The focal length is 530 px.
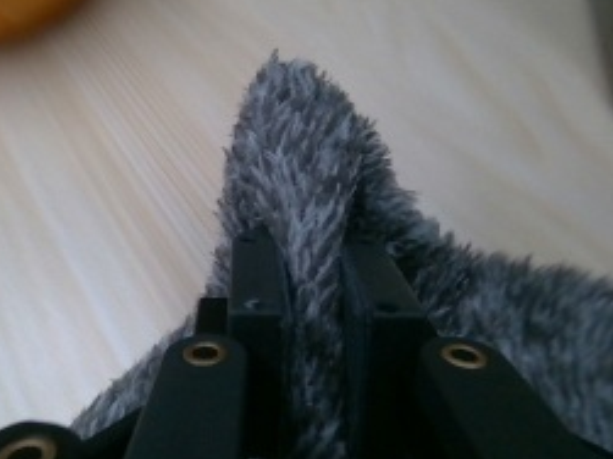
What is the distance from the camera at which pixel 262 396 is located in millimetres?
72

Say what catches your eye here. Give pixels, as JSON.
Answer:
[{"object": "grey furry cloth", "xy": [514, 303]}]

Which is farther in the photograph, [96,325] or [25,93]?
[25,93]

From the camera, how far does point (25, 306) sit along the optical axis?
0.461ft

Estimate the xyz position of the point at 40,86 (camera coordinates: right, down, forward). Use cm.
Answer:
(-10.0, -5.4, 18.9)

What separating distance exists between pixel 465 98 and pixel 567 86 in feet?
0.105

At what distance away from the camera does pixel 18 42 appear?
0.204 meters

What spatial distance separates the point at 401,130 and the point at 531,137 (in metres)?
0.038

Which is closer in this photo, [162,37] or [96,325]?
[96,325]

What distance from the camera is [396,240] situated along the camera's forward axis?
103 mm

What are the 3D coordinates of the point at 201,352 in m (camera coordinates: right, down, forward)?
(-0.014, 0.016, 0.067)

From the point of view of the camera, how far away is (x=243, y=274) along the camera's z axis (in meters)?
0.081

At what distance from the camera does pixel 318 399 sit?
82 millimetres

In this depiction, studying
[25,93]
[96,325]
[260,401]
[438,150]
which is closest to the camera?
[260,401]

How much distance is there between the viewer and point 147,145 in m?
0.171

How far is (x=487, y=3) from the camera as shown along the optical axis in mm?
202

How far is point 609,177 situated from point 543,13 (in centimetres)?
7.4

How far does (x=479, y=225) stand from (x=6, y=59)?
7.28 inches
